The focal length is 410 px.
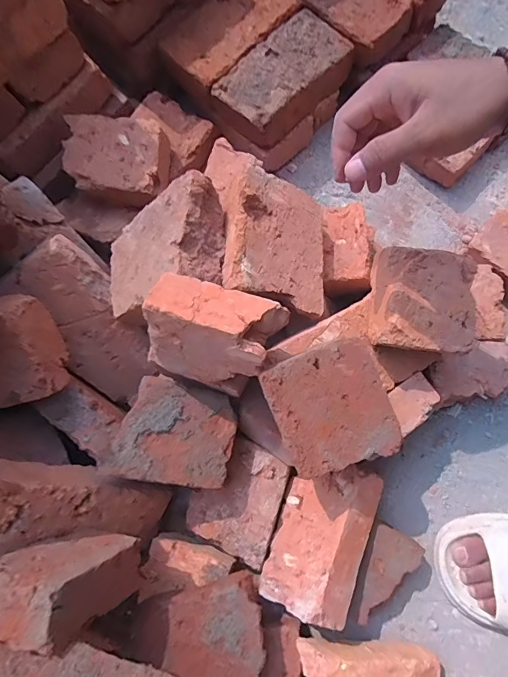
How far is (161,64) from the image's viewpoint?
2.042 ft

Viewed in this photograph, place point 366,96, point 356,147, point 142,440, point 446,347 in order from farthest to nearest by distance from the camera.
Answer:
point 142,440 → point 446,347 → point 356,147 → point 366,96

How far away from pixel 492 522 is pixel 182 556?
0.367 m

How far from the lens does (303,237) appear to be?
17.54 inches

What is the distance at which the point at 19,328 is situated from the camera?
0.413 metres

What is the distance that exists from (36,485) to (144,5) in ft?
1.953

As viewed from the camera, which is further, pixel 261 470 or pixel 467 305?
pixel 261 470

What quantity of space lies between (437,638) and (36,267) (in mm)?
609

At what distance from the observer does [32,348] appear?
422 mm

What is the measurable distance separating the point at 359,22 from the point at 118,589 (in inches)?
29.26

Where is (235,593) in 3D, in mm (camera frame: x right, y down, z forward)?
(-15, 262, 422)

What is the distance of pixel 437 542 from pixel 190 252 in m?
0.437

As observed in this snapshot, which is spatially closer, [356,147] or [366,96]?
[366,96]

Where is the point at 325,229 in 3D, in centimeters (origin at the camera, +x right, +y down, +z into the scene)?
(9.3, -13.4, 50.2)

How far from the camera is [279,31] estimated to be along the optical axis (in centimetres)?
59.4

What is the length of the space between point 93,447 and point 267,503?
197mm

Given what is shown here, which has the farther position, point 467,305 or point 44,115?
point 44,115

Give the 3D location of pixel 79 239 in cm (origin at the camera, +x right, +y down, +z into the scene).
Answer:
(-19.6, -11.4, 52.1)

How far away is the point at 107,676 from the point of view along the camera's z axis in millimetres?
308

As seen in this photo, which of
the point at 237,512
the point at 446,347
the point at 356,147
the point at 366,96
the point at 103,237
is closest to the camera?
the point at 366,96

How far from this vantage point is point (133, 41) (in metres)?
0.594

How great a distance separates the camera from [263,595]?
441 millimetres

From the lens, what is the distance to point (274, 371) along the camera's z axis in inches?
14.62
